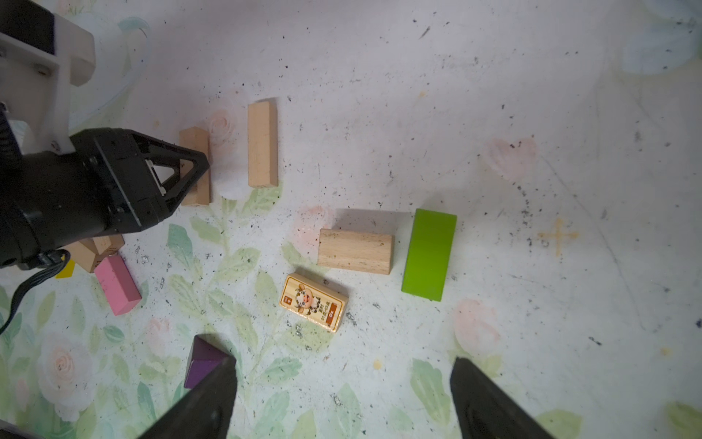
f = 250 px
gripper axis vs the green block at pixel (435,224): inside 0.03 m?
Nope
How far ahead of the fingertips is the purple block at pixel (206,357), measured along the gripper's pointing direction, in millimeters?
108 mm
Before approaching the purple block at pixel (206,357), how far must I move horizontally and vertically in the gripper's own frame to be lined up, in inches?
5.4 in to the left / 5.0 in down
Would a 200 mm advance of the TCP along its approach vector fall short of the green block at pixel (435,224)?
Nope
